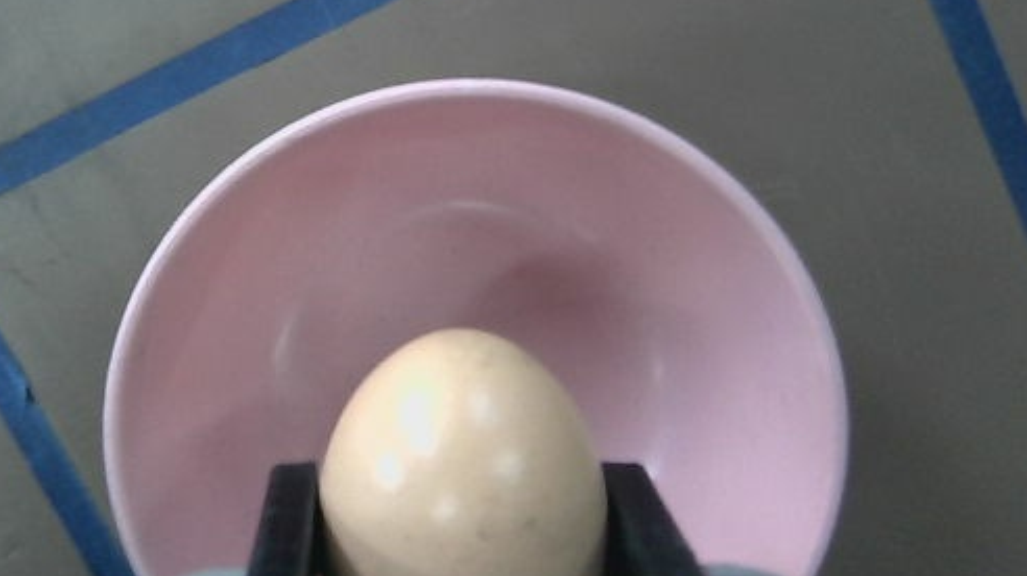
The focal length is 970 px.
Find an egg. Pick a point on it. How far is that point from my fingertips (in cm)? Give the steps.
Where the fingertips would meet: pixel (456, 521), depth ~ 16.0 cm
Egg: pixel (462, 483), depth ~ 13.1 cm
Ahead = object depth - fingertip depth = 13.1 - 16.0 = -2.9 cm
Right of the fingertips ~ -0.1 cm
Down from the fingertips ~ -1.6 cm
Straight-line distance = sqrt(ahead**2 + right**2 + down**2) = sqrt((-2.9)**2 + (-0.1)**2 + (-1.6)**2) = 3.3 cm
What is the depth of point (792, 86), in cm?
21.7
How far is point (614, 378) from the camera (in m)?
0.215
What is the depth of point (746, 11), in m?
0.215
